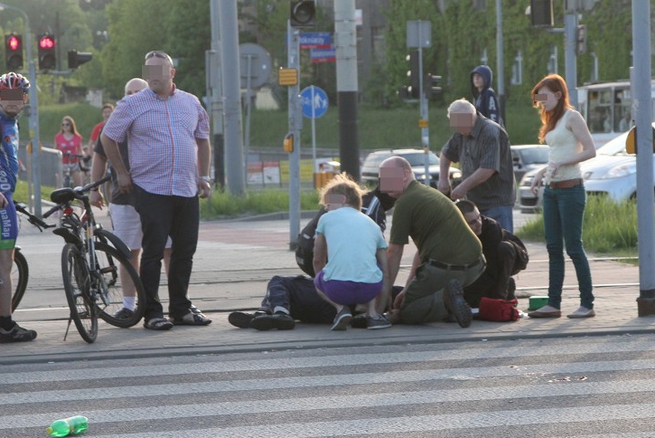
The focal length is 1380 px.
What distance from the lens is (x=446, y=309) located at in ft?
31.7

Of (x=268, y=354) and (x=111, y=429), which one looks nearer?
(x=111, y=429)

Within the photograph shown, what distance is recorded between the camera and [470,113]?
1052 centimetres

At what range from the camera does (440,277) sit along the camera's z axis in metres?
9.56

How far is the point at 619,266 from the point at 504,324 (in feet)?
16.3

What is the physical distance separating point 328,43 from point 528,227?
4497mm

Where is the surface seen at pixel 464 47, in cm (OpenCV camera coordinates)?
(671, -836, 6768)

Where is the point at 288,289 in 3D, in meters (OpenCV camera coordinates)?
(-0.27, 0.49, 9.74)

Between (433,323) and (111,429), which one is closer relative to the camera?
(111,429)

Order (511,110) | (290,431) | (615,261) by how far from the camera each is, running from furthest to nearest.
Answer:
(511,110), (615,261), (290,431)

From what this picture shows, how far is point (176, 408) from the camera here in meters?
6.82

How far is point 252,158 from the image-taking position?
62058 millimetres

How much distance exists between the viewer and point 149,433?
20.5 feet

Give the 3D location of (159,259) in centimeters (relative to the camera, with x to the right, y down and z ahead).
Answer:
(-118, 28, 967)

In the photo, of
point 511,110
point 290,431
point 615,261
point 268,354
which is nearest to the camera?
point 290,431

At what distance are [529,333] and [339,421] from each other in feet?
9.64

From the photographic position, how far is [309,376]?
765 centimetres

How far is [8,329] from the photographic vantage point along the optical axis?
29.9 feet

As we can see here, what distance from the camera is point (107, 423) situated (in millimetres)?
6516

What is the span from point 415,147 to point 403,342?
179 feet

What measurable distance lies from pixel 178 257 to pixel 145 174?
660 mm

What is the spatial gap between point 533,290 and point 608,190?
832 centimetres

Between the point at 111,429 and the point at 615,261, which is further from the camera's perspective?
the point at 615,261
